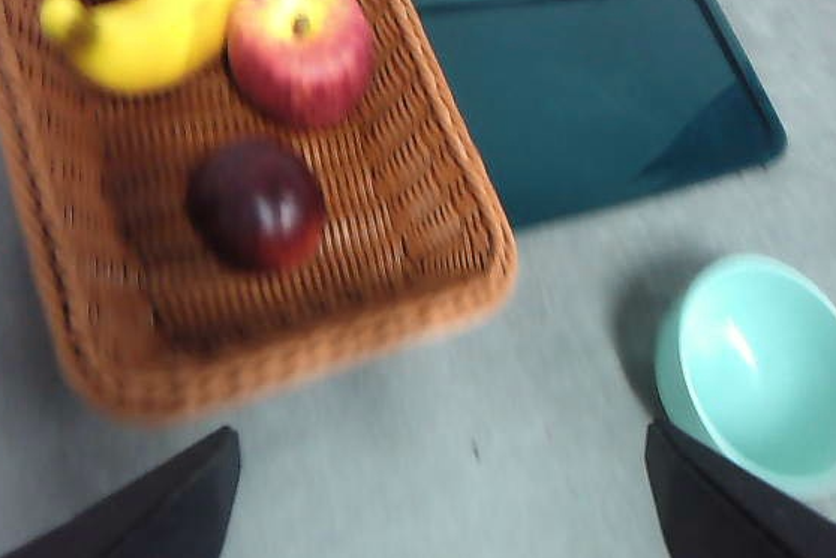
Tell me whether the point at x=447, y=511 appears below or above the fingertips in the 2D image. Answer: The point at x=447, y=511 appears below the fingertips in the 2D image.
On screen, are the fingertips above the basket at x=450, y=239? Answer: No.
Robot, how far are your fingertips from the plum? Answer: The fingertips are 19 cm from the plum.
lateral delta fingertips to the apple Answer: Maybe 7 cm left.
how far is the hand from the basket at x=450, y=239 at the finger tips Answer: approx 22 cm
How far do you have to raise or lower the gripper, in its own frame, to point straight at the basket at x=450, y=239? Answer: Move 3 cm down.
